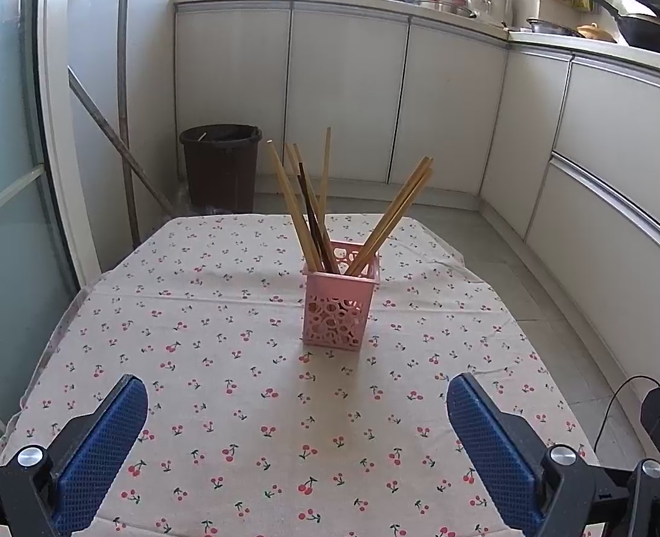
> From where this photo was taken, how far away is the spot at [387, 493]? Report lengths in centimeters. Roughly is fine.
28cm.
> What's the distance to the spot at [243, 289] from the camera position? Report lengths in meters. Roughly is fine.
0.49m.
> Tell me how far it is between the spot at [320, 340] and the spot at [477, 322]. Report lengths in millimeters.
229mm.
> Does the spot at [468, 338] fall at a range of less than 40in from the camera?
Yep.
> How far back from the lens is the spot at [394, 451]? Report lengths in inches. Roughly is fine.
12in.
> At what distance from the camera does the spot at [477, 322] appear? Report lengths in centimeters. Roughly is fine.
49cm.
